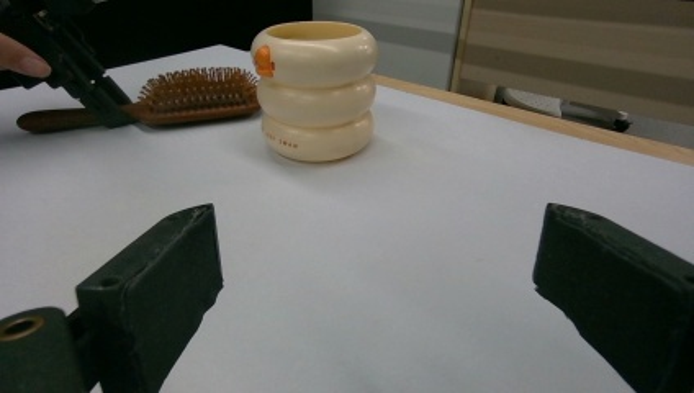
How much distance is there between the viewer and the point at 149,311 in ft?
0.213

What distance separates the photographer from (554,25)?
1.181 meters

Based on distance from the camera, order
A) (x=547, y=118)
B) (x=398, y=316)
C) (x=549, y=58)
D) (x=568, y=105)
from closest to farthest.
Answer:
(x=398, y=316) < (x=547, y=118) < (x=549, y=58) < (x=568, y=105)

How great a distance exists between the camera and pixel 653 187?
0.277 metres

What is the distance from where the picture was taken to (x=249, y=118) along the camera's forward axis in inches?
15.26

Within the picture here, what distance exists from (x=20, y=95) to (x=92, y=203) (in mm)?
316

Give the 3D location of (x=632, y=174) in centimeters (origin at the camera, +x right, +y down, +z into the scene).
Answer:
(23.9, -1.8, 29.4)

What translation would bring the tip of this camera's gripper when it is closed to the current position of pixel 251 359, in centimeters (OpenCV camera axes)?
(-5.3, 6.9, 5.1)

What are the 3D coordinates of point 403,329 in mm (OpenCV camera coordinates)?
(29, 67, 176)

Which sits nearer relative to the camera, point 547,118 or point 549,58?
point 547,118

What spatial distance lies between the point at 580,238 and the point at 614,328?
0.019 m

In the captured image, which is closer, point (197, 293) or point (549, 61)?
point (197, 293)

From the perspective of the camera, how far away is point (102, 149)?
0.330 meters

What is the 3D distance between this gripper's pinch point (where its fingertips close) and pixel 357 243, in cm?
11.7

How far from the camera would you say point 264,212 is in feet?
0.832

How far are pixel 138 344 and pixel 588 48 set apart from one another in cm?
146.4

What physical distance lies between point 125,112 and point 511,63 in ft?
4.407

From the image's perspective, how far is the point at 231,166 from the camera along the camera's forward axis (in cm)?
30.4

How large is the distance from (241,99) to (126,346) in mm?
347

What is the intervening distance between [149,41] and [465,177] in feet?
4.729

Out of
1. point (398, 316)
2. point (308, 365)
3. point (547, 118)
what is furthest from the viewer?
point (547, 118)

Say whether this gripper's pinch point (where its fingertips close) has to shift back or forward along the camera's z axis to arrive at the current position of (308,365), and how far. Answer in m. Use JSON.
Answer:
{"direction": "forward", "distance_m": 0.048}

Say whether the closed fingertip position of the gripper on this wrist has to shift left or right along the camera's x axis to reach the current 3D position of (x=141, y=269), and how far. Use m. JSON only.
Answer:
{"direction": "left", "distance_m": 0.046}

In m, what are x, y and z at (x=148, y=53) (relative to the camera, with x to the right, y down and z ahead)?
(-0.746, -0.539, 1.333)

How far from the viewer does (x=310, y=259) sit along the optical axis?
21.5 centimetres

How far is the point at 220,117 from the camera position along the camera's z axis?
0.377 metres
